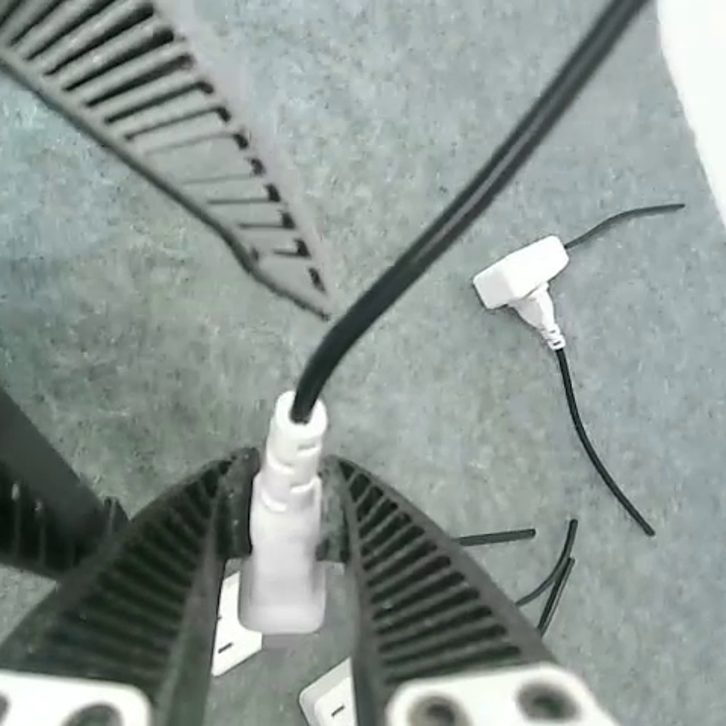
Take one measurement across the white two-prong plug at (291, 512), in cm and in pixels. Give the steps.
True size ≈ 1.1 cm
Opposite edges: (250, 511), (321, 514)
Size in pixels = sqrt((321 - 250)^2 + (514 - 511)^2) = 71 px
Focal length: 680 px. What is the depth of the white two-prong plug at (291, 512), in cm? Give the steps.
Depth = focal length * true size / size in pixels = 680 * 1.1 / 71 = 10.5 cm
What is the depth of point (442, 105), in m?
0.395
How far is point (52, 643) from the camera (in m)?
0.078
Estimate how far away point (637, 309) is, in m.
0.425
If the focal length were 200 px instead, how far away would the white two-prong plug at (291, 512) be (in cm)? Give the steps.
Depth = focal length * true size / size in pixels = 200 * 1.1 / 71 = 3.1 cm
